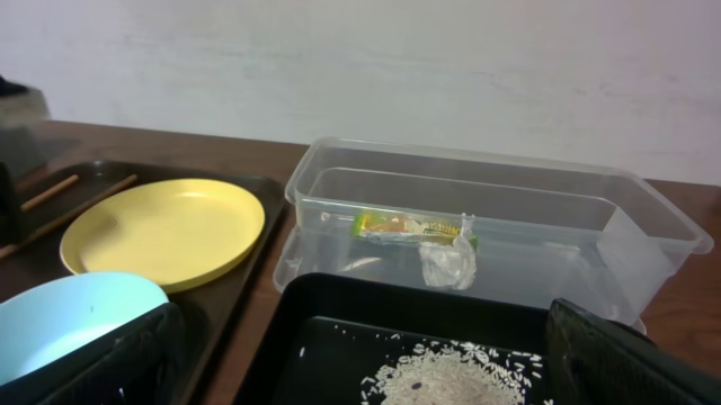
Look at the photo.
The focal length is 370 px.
Laterally, the plate at column 171, row 232 lies away from the gripper tips by 195 mm to the left.
Counting only the direction the gripper points, the plate at column 171, row 232 is ahead of the jaw tips by 258 mm.
